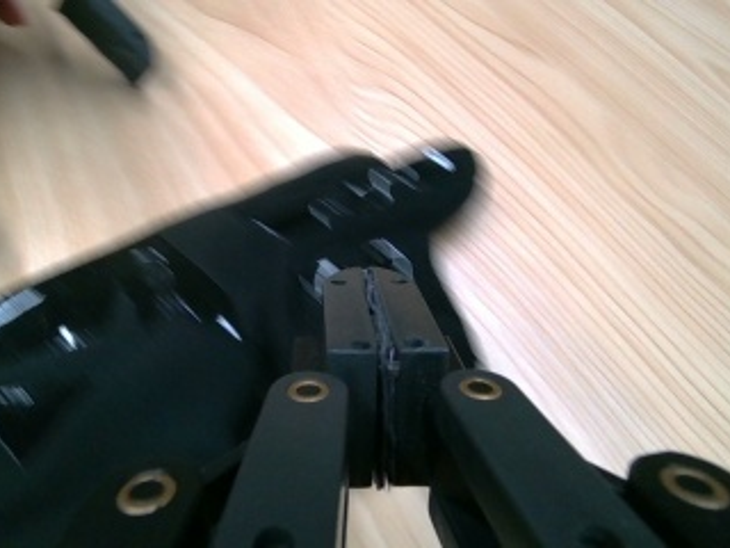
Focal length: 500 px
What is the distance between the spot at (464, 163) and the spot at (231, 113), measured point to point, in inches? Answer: 3.7
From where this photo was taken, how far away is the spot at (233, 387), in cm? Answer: 13.3
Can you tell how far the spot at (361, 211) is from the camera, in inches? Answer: 6.8
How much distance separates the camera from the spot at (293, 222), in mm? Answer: 169
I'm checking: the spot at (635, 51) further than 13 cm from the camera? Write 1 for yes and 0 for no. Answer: 1
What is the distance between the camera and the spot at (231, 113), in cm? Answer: 19.6
